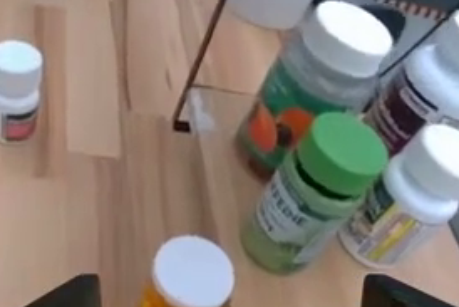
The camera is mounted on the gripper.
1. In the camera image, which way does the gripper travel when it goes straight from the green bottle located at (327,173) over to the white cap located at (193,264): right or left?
left
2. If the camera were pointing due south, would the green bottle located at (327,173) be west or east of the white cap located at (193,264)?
west
